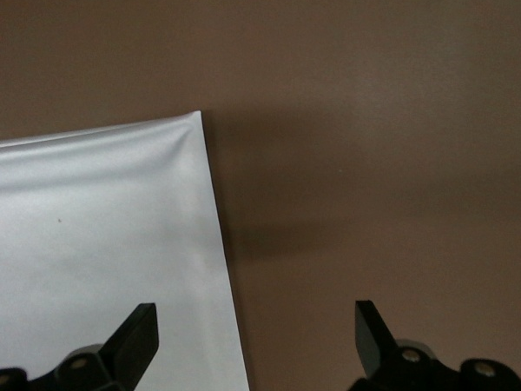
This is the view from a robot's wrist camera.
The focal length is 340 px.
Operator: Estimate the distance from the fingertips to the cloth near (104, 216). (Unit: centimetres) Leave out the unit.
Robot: 20.6
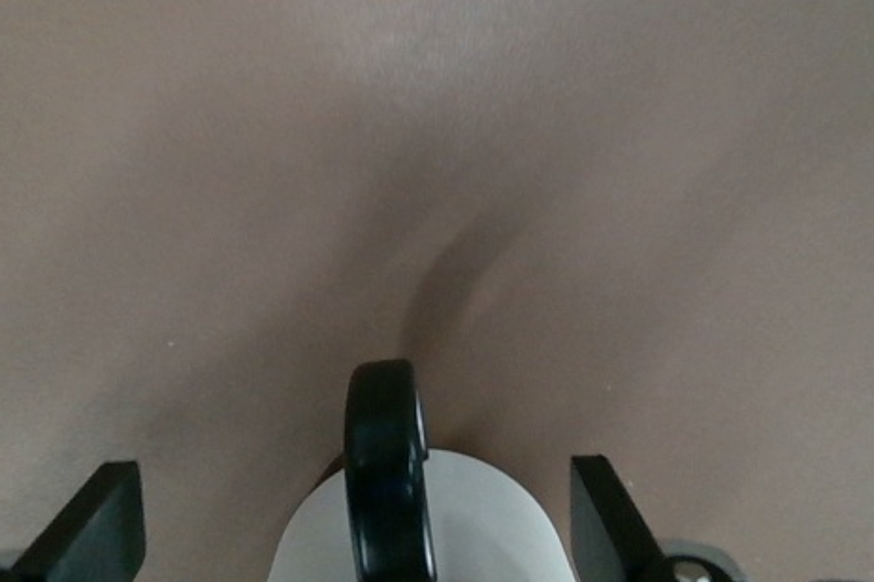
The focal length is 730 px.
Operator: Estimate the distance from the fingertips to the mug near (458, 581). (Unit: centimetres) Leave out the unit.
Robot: 3.2
